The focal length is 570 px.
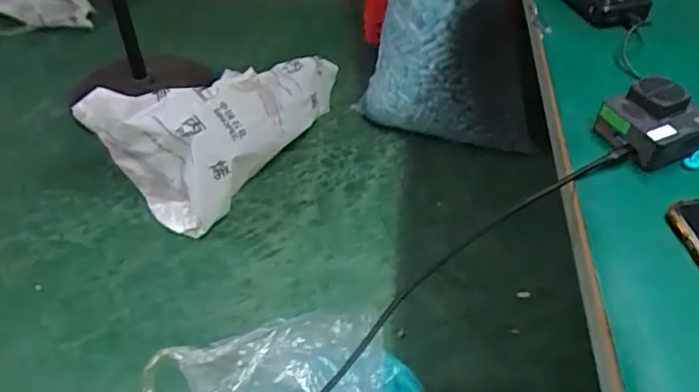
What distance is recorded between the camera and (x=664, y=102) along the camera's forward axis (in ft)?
1.545

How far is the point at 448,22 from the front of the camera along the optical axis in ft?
4.252

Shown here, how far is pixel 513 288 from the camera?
124.2 cm

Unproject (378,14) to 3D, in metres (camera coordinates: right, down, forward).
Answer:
(0.094, -0.596, 1.850)

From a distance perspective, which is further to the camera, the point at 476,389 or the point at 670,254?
the point at 476,389

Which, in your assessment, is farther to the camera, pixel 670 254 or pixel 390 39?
pixel 390 39

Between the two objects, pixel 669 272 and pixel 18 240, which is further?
pixel 18 240

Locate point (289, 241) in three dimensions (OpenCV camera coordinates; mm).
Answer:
(-141, 106, 1358)

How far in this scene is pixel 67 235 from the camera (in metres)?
1.397

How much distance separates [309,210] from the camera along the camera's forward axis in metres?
1.416

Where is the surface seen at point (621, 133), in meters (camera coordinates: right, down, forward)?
(0.243, -0.056, 0.495)

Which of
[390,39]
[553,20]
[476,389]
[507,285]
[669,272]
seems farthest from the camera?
[390,39]

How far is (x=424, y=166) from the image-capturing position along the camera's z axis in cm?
148.0

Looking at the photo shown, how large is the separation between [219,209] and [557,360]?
2.647 feet

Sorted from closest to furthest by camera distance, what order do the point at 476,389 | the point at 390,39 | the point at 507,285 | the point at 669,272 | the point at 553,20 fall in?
1. the point at 669,272
2. the point at 553,20
3. the point at 476,389
4. the point at 507,285
5. the point at 390,39

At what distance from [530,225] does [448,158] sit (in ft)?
1.104

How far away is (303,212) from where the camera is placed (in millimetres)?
1419

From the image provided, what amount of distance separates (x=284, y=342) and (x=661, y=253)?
45.1cm

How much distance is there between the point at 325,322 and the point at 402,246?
0.613 metres

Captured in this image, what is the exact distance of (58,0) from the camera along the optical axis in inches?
80.22

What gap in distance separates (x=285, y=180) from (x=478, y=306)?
1.883ft

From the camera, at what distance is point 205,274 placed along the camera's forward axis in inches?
52.16

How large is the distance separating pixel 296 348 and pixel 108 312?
0.701m
